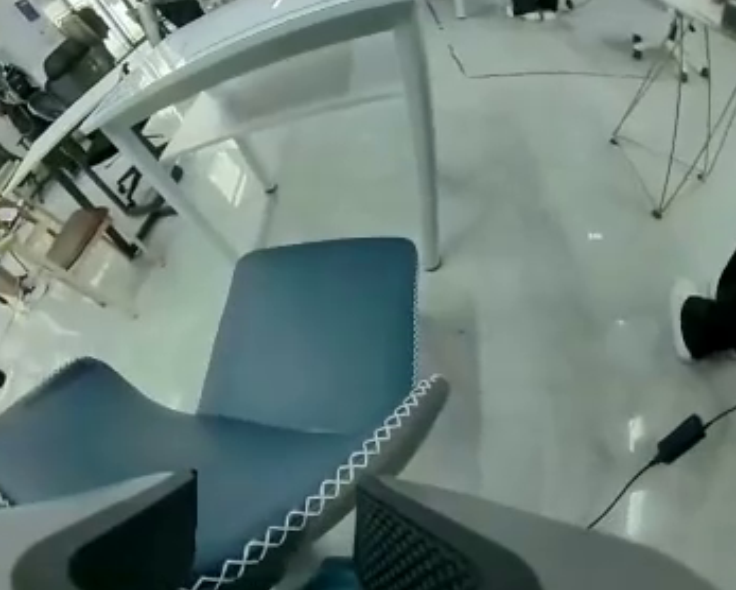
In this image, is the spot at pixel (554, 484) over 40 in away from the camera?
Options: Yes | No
No
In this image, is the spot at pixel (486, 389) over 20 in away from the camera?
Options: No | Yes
Yes
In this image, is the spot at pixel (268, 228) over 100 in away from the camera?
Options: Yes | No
No
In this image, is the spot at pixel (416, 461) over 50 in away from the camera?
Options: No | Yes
No
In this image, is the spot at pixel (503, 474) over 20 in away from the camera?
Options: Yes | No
Yes
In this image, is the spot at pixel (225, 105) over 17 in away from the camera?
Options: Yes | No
Yes
